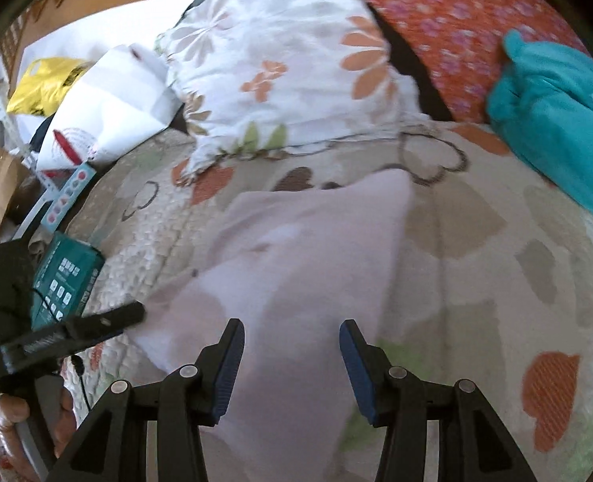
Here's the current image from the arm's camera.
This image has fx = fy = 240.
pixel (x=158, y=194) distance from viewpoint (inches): 17.0
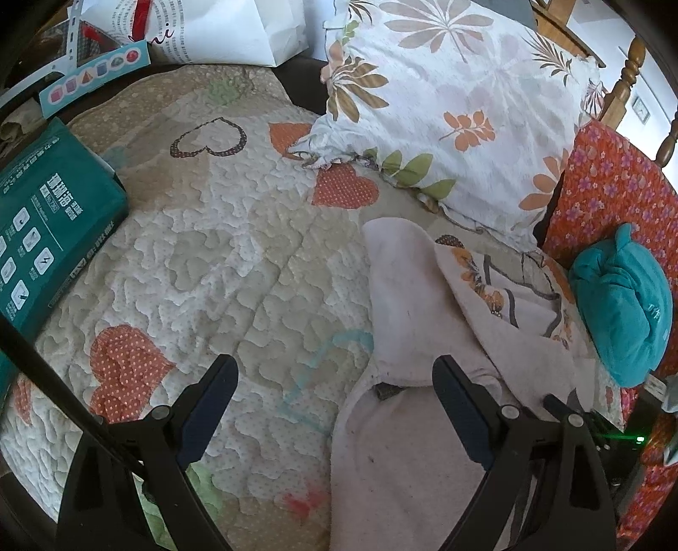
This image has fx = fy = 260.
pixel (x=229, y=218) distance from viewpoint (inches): 9.4
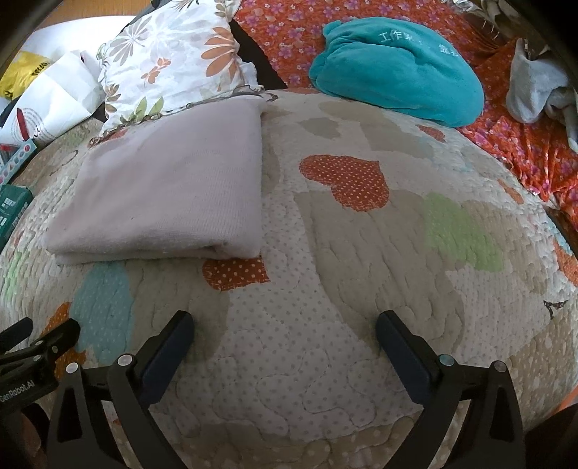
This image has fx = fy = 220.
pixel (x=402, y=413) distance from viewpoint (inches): 2.9
